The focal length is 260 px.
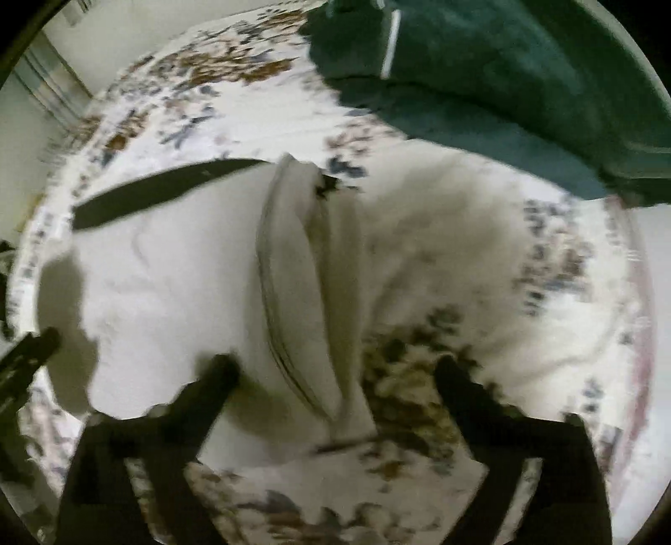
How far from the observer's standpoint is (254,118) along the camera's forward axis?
268 millimetres

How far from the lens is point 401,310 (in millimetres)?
217

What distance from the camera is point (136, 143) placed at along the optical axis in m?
0.28

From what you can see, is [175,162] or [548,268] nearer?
[548,268]

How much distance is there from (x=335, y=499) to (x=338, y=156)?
0.35m

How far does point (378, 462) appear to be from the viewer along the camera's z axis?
190 mm

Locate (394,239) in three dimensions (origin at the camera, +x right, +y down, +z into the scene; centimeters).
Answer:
(5.6, -4.3, 23.0)

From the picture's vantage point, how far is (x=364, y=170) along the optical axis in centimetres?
24.6

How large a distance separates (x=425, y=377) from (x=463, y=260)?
0.374ft

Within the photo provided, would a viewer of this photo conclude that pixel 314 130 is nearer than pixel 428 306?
No

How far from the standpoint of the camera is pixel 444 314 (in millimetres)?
214

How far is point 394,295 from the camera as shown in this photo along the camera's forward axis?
0.720 ft

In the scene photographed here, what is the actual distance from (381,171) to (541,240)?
0.20 m

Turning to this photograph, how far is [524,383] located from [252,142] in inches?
15.78

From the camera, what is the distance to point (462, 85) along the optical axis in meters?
0.20

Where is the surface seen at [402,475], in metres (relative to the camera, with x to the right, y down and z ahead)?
(0.064, 0.176, 0.186)
